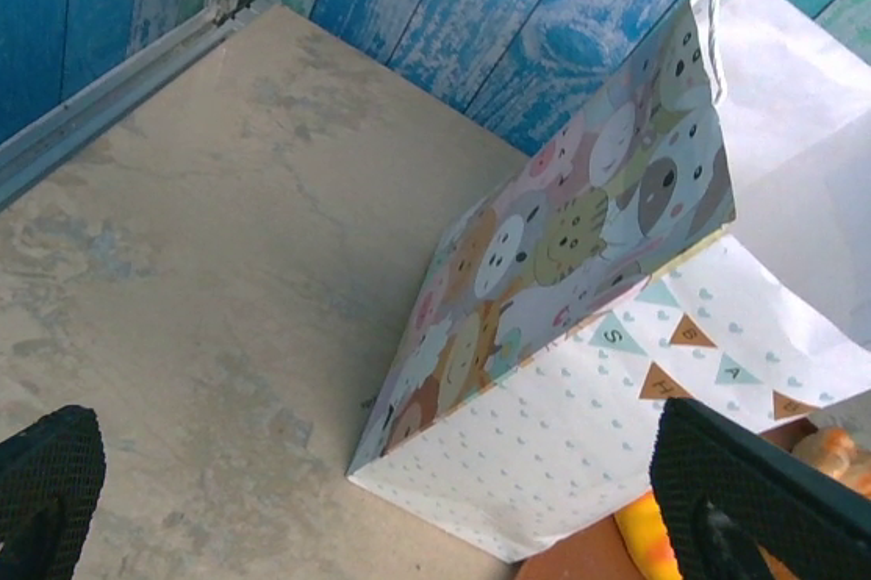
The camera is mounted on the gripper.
<question>Looking at the wrist feed, should the fingers be moved up or down to point at the yellow roll seen at (648, 543)? Reply in plain English.</question>
<answer>Seen from the hand camera, aiming at the yellow roll seen at (648, 543) calls for a shift down.</answer>
<question>Is the yellow roll seen at (648, 543) beyond where the jaws end up after a 100 millimetres advance along their pointing direction? True or false?</question>
<answer>True</answer>
<question>Estimate the left/right move needed to align the gripper with the metal rail seen at (58, 130). Give it in mm. Reply in plain English.</question>
<answer>The horizontal offset in the image from the tool tip to the metal rail seen at (58, 130) is 232 millimetres left.</answer>
<question>Quick check: fingertips to the metal rail seen at (58, 130), along the approach axis, how far in mm? Reply in plain English.</question>
<answer>Projected onto the approach axis, the distance from the fingertips to the metal rail seen at (58, 130) comes to 353 millimetres.</answer>
<question>Relative to my fingertips, how far to the side is the yellow roll seen at (648, 543) in mm? Reply in plain English.</question>
<answer>The TCP must translate sideways to align with the yellow roll seen at (648, 543), by 168 millimetres right.</answer>
